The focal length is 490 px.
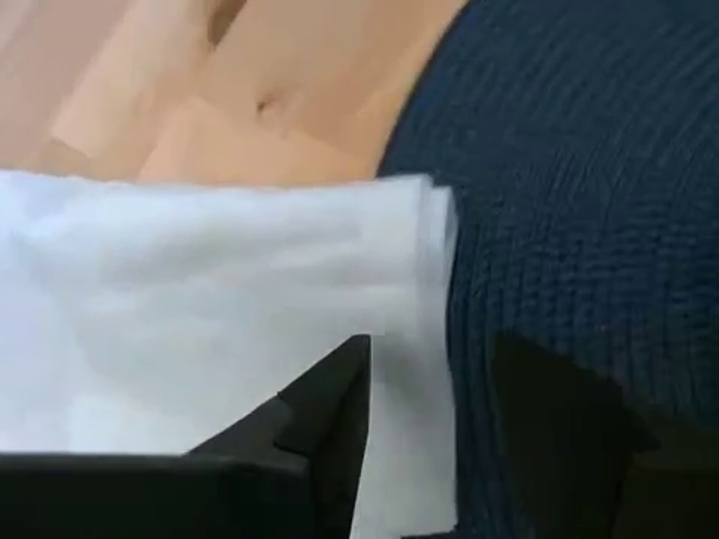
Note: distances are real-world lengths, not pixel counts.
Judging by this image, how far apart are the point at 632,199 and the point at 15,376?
7.87 inches

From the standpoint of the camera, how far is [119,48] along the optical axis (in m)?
0.193

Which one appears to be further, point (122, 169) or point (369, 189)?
point (122, 169)

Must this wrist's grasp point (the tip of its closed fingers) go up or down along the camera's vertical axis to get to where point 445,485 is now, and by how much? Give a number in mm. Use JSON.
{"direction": "down", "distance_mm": 39}

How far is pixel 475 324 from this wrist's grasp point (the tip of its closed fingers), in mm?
36

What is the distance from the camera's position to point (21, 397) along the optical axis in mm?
159

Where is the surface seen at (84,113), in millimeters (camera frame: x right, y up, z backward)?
(-104, 59, -189)

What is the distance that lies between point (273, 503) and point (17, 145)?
0.204 meters

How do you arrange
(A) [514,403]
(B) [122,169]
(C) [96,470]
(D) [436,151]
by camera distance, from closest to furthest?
1. (C) [96,470]
2. (A) [514,403]
3. (D) [436,151]
4. (B) [122,169]

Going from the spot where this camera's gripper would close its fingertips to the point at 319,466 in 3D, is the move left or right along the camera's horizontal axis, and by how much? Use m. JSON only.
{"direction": "left", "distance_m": 0.022}

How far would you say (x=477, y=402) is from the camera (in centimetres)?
13.5

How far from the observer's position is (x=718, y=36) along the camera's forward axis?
14.4 cm

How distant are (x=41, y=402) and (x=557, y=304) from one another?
0.531 ft

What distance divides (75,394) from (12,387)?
2.3 cm

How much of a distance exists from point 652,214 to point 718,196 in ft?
0.064

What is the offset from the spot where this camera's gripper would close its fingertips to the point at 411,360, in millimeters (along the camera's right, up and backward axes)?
(-2, -6, -32)

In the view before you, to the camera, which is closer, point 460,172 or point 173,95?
point 460,172

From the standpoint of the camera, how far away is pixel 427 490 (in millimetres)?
130

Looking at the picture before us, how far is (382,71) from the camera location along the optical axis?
0.552 feet

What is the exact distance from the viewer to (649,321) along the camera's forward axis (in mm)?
130

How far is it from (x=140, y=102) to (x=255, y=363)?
0.363 ft

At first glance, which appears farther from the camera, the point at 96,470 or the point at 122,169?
the point at 122,169

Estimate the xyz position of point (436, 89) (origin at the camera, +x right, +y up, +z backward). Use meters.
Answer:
(0.026, 0.060, -0.160)

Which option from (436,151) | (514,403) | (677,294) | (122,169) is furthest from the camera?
(122,169)

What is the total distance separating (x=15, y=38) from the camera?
0.205m

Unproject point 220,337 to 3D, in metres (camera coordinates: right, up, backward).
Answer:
(-0.042, -0.021, -0.150)

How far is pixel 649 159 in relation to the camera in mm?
141
